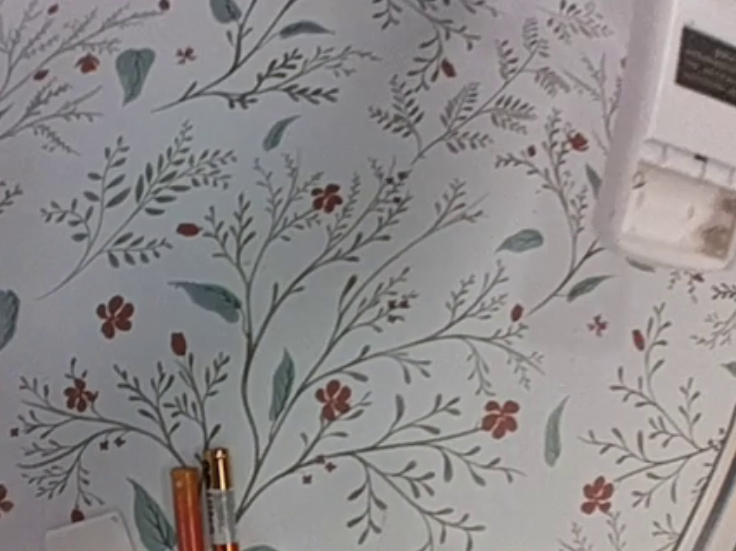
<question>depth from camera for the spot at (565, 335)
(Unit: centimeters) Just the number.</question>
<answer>26.7</answer>
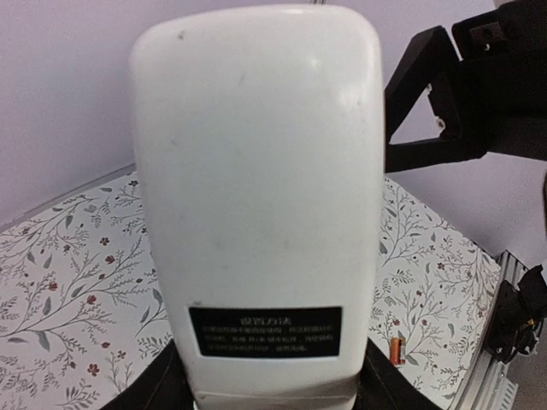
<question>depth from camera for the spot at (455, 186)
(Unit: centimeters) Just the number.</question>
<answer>62.1</answer>
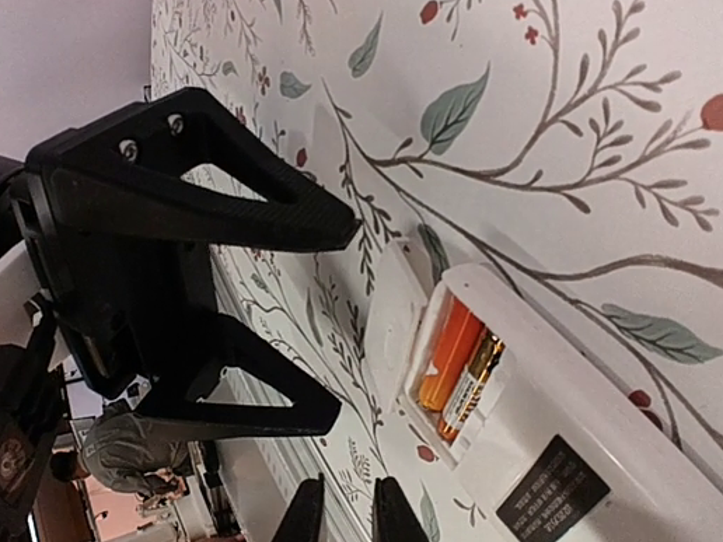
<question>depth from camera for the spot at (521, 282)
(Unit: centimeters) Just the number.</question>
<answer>11.5</answer>
